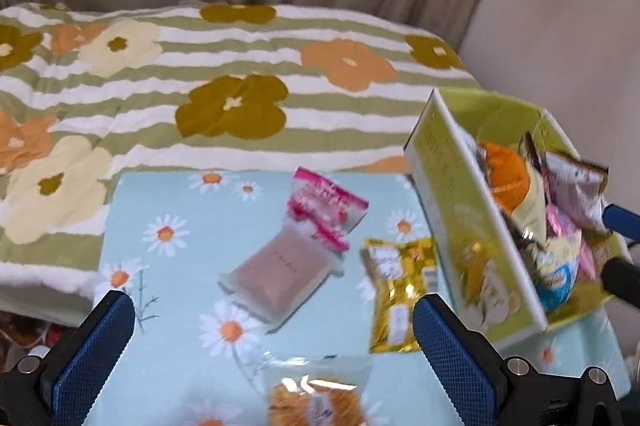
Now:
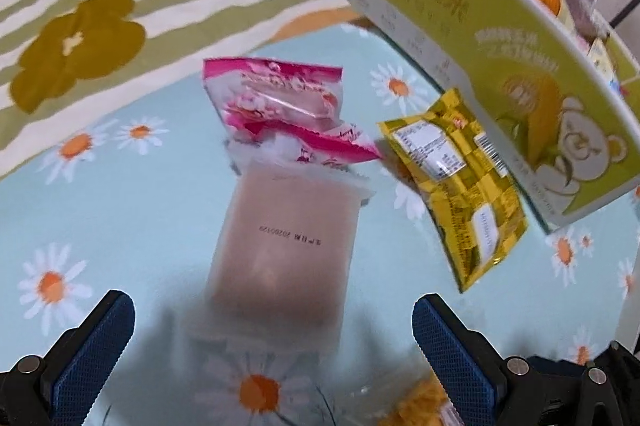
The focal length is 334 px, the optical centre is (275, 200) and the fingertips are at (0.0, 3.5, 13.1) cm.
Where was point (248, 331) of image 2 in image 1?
[245, 295]
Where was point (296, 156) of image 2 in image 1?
[311, 233]
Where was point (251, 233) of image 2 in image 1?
[271, 254]
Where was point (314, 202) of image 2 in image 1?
[306, 257]
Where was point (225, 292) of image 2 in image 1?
[243, 272]
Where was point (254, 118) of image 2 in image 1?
[299, 207]
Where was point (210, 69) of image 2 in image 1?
[298, 173]
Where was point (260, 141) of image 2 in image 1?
[299, 220]
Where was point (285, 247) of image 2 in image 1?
[282, 269]
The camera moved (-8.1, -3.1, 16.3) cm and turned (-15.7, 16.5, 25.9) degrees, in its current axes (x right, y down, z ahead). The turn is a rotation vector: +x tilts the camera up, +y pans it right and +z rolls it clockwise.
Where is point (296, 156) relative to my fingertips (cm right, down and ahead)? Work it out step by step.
In image 1: (311, 233)
Lens distortion: small
With the camera's turn undone = (311, 233) rotated by (15.7, -16.5, -25.9) degrees = (207, 146)
Shift in x = 207 - 296 = -89 px
Pixels from centre = 207 - 275 = -68 px
Depth = (focal length * move right - pixels from centre * move ahead) / shift = (334 * (-8.1) - (-68) * 16.3) / (-89) = (-2705.4 - (-1108.4)) / (-89) = -1597 / (-89) = 17.9 cm
Right of the camera = (x - centre x) * depth / focal length = (296 - 275) * 17.9 / 334 = 1.1 cm
Down from the camera = (y - centre y) * depth / focal length = (156 - 200) * 17.9 / 334 = -2.4 cm
Offset = (right, down, depth) - fingertips = (1.1, -2.4, 17.9) - (0.0, 3.5, 13.1) = (1.1, -5.9, 4.8) cm
Between the fingers? no
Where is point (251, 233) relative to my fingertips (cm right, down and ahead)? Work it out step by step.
In image 1: (271, 254)
Lens distortion: small
With the camera's turn undone = (271, 254) rotated by (15.7, -16.5, -25.9) degrees = (179, 183)
Shift in x = 179 - 251 = -72 px
Pixels from centre = 179 - 275 = -96 px
Depth = (focal length * move right - pixels from centre * move ahead) / shift = (334 * (-8.1) - (-96) * 16.3) / (-72) = (-2705.4 - (-1564.8)) / (-72) = -1140.6 / (-72) = 15.8 cm
Right of the camera = (x - centre x) * depth / focal length = (251 - 275) * 15.8 / 334 = -1.1 cm
Down from the camera = (y - centre y) * depth / focal length = (233 - 200) * 15.8 / 334 = 1.6 cm
Offset = (right, down, depth) - fingertips = (-1.1, 1.6, 15.8) - (0.0, 3.5, 13.1) = (-1.1, -1.9, 2.7) cm
Between the fingers? no
